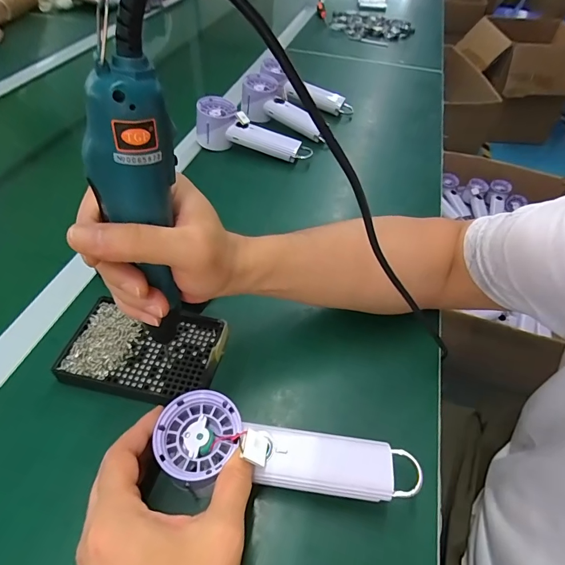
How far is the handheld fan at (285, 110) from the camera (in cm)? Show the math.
Edges: (241, 108), (321, 135)
Physical size ≈ 15.2 cm
Size in pixels = sqrt((321 - 241)^2 + (135 - 108)^2) = 84 px
Focal length ≈ 360 px
Depth = focal length * physical size / size in pixels = 360 * 15.2 / 84 = 65.1 cm
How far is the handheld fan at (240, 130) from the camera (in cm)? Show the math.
Edges: (196, 133), (312, 150)
Physical size ≈ 19.2 cm
Size in pixels = sqrt((312 - 196)^2 + (150 - 133)^2) = 117 px
Depth = focal length * physical size / size in pixels = 360 * 19.2 / 117 = 59.1 cm
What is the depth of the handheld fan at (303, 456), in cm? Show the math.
Edges: (158, 417), (414, 495)
Physical size ≈ 19.5 cm
Size in pixels = sqrt((414 - 158)^2 + (495 - 417)^2) = 268 px
Depth = focal length * physical size / size in pixels = 360 * 19.5 / 268 = 26.2 cm
